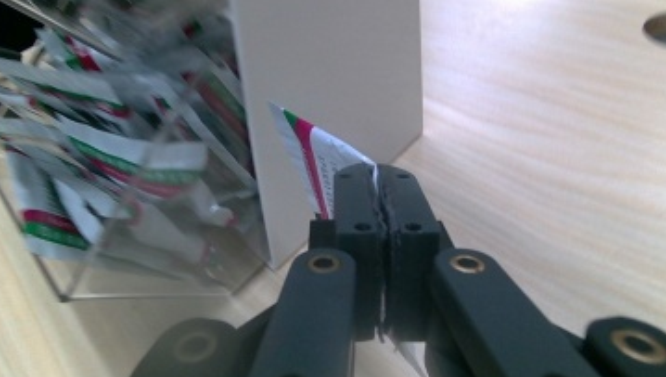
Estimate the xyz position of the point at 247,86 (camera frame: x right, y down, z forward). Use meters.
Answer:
(-0.031, -0.037, 0.146)

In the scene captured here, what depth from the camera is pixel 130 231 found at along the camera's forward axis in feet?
0.521

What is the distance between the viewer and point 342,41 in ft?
0.556

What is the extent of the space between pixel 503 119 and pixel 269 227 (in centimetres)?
16.6

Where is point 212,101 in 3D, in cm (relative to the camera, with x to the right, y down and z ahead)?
(-4.6, -3.4, 15.4)

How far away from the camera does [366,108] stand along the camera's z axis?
0.673ft

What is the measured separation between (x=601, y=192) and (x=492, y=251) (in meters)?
0.070

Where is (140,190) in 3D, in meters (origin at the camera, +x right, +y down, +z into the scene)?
(-0.073, 0.001, 0.153)

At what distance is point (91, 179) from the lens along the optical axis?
161mm

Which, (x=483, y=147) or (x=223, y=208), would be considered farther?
(x=483, y=147)

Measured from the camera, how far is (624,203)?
207mm

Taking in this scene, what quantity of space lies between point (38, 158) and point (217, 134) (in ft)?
0.248

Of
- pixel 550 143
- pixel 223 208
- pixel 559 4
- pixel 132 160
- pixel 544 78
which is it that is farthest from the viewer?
pixel 559 4

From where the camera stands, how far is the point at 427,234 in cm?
7.7

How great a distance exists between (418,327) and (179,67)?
0.123 metres

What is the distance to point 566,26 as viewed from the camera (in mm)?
300

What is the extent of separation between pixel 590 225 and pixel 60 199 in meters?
0.244

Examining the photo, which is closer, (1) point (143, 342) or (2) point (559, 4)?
(1) point (143, 342)

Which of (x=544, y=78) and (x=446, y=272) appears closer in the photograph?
(x=446, y=272)

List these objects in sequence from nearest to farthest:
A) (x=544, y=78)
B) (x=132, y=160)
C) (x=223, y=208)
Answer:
(x=132, y=160) → (x=223, y=208) → (x=544, y=78)

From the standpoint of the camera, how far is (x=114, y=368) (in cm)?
20.6

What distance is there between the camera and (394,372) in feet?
0.599

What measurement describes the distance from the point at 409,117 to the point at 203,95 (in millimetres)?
130
